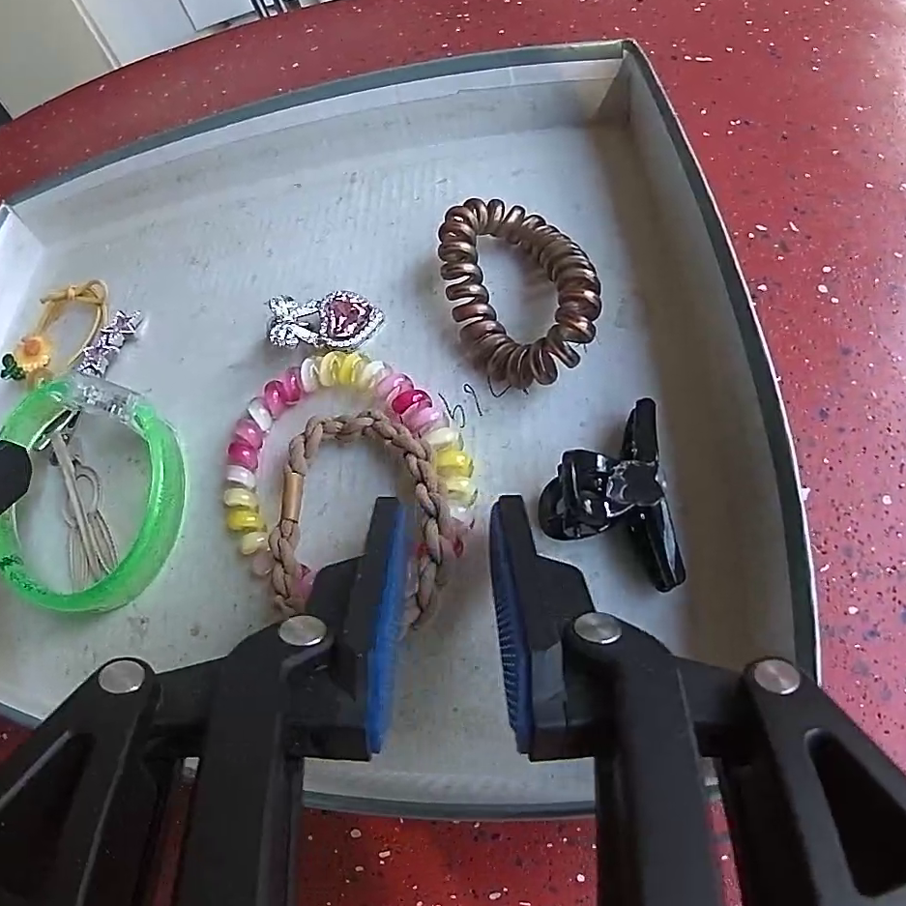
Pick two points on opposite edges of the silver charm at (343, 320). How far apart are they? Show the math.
Actual span ≈ 3.2 cm
Opposite edges: (271, 320), (383, 320)
Span in the image = 383 − 271 = 112 px
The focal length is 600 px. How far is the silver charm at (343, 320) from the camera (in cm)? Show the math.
Distance = focal length × actual span / span in the image = 600 × 3.2 / 112 = 17.1 cm
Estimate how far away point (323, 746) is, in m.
0.07
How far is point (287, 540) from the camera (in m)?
0.14
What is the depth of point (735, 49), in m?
0.21
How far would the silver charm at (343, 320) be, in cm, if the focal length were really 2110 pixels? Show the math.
Distance = focal length × actual span / span in the image = 2110 × 3.2 / 112 = 60.3 cm
